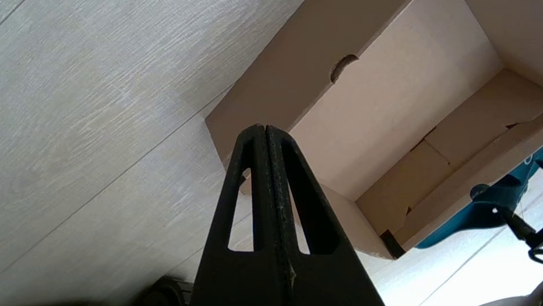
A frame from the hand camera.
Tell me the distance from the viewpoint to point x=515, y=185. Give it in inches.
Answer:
22.7 inches
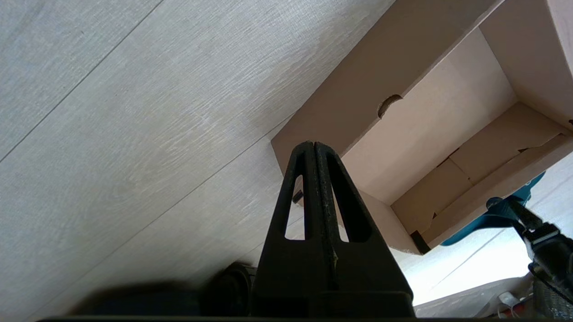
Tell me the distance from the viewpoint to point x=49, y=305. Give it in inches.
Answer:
20.0 inches
